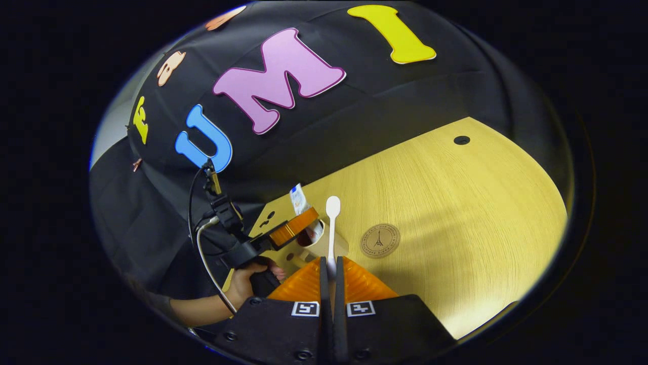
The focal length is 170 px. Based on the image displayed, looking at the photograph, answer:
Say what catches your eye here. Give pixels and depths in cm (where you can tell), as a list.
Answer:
- coaster (380, 241): 30.6 cm
- white spoon (331, 223)
- cup (324, 246): 29.3 cm

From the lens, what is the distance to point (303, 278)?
104mm

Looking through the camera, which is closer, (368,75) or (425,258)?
(425,258)

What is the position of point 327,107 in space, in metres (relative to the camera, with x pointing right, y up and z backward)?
(0.009, 0.276, -0.443)

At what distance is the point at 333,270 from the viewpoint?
12.3cm

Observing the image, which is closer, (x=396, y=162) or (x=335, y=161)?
(x=396, y=162)

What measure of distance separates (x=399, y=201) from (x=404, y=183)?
6.6cm

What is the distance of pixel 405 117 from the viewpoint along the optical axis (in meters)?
0.45

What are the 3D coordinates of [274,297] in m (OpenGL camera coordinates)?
(-0.030, -0.076, -0.075)

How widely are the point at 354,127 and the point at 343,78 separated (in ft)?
0.62

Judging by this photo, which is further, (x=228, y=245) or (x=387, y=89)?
(x=228, y=245)

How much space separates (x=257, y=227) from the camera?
731 mm

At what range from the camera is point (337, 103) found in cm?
43.1

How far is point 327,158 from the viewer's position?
1.979 ft

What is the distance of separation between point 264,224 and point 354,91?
70.7cm

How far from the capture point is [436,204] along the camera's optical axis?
27.9 centimetres

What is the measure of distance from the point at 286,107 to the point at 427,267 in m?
0.57

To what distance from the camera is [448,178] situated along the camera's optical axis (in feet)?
0.98
